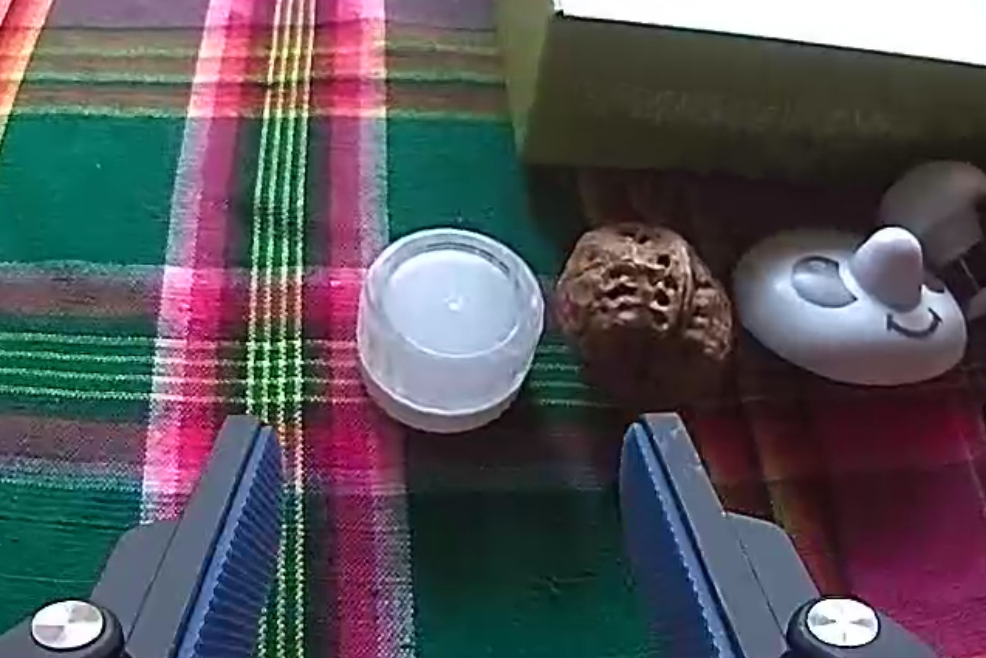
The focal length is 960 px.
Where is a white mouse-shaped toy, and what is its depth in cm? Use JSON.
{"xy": [847, 308], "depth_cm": 14.0}
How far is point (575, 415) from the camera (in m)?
0.149
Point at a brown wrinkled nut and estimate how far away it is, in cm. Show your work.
Position in the image: (641, 308)
Edge pixels: (593, 228), (698, 404)
Size in the image = sqrt((698 - 593)^2 + (404 - 228)^2) = 205 px
Physical size ≈ 3.2 cm
Depth = focal length * physical size / size in the image = 960 * 3.2 / 205 = 15.0 cm
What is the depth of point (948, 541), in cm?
13.7
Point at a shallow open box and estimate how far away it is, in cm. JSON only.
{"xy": [762, 92], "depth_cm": 16.5}
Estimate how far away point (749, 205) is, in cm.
18.2
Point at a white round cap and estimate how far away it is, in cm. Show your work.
Position in the image: (452, 332)
Edge pixels: (435, 432), (464, 229)
Size in the image = sqrt((464 - 435)^2 + (432 - 229)^2) = 205 px
Physical size ≈ 3.1 cm
Depth = focal length * physical size / size in the image = 960 * 3.1 / 205 = 14.5 cm
